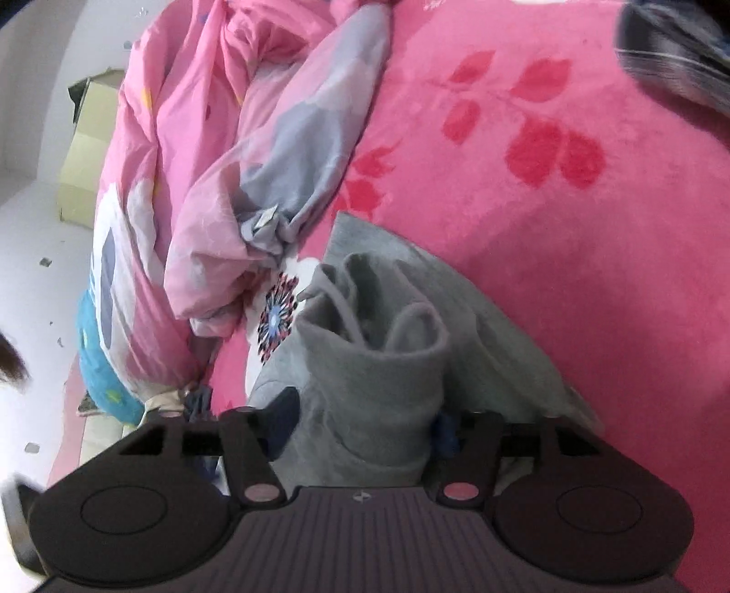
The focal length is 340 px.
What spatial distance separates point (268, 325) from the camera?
0.454m

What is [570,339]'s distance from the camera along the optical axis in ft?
0.420

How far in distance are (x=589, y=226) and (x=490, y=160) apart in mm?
93

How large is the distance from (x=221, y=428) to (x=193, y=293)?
400mm

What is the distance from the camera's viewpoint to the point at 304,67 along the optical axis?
423 mm

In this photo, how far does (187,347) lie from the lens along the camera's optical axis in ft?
2.244

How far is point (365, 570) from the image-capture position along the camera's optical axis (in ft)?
0.125

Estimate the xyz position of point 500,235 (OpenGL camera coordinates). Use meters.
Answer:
(0.075, 0.045, -0.178)

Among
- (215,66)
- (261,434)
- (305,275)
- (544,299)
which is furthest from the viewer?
(215,66)

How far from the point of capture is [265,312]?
0.477m

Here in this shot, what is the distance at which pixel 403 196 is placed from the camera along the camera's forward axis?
0.889ft

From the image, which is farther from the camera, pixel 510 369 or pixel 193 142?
pixel 193 142

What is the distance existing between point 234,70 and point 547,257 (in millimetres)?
646

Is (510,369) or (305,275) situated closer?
(510,369)

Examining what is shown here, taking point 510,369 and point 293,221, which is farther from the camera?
point 293,221

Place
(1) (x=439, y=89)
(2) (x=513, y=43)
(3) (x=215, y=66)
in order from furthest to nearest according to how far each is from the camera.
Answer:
(3) (x=215, y=66) > (1) (x=439, y=89) > (2) (x=513, y=43)

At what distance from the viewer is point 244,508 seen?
0.172 ft

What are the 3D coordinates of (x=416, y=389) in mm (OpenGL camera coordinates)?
(15, -23, -102)

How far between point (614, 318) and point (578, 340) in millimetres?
19

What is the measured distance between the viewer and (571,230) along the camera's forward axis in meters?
0.139

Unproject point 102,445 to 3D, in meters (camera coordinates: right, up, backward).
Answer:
(-1.133, -0.559, -1.045)

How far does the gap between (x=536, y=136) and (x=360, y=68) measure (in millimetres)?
311

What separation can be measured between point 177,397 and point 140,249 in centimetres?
37.6
